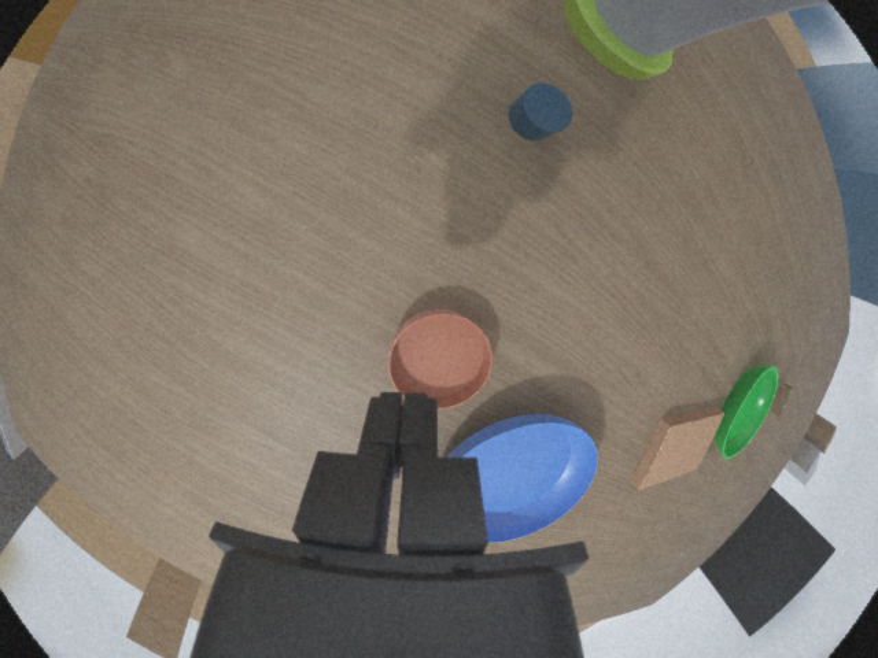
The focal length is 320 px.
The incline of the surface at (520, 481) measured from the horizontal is 0°.
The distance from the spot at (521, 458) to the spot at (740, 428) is 372 mm.
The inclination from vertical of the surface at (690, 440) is 90°.
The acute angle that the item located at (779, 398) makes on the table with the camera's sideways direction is 87°.
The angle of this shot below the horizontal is 70°.
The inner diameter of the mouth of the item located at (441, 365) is 58 mm.
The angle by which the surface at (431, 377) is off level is 0°.
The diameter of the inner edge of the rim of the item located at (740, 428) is 127 mm.
